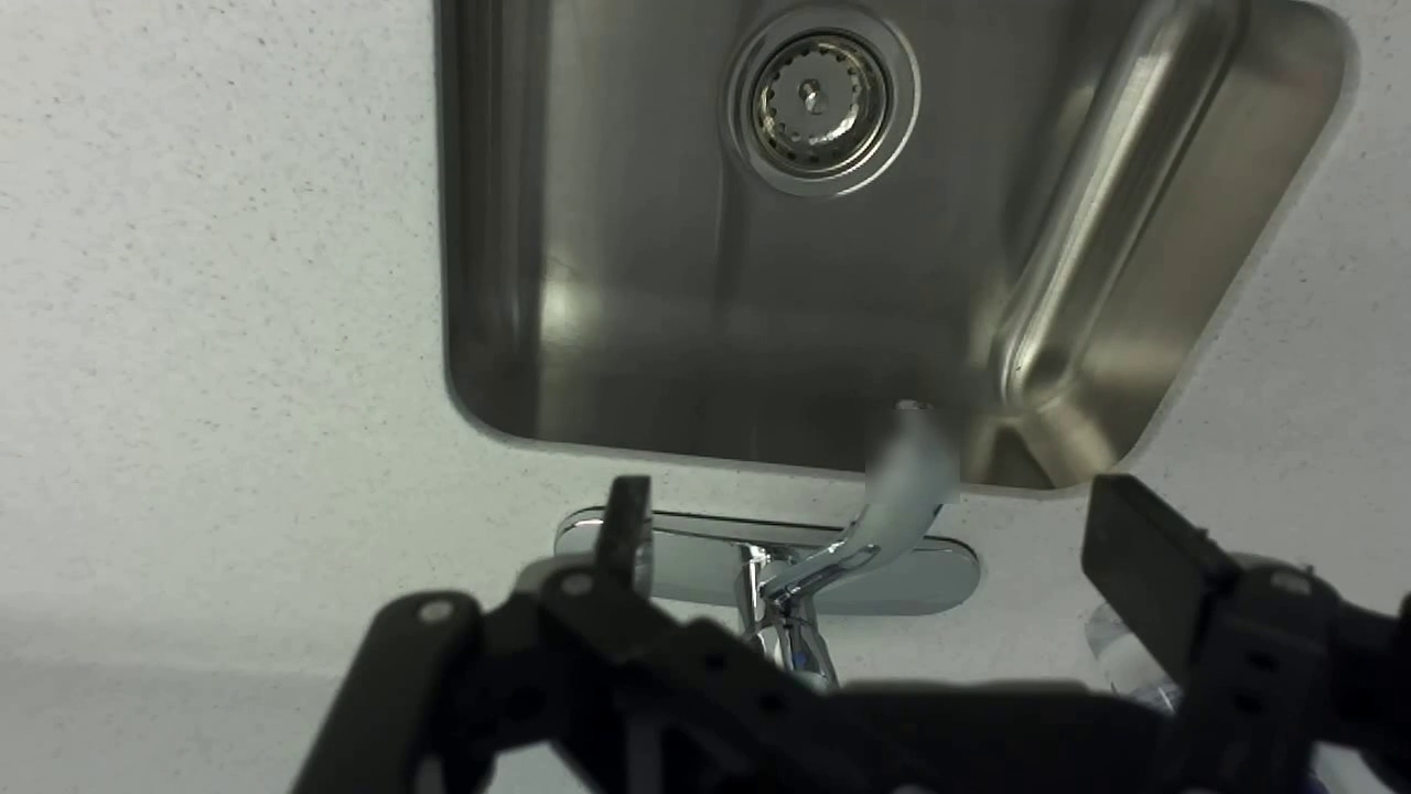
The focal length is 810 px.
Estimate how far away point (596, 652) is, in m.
0.100
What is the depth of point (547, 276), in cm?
53.7
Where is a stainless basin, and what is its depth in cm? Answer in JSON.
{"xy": [816, 211], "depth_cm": 53.1}
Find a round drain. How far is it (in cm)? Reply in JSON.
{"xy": [825, 86], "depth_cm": 49.3}
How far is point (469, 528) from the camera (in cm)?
46.2
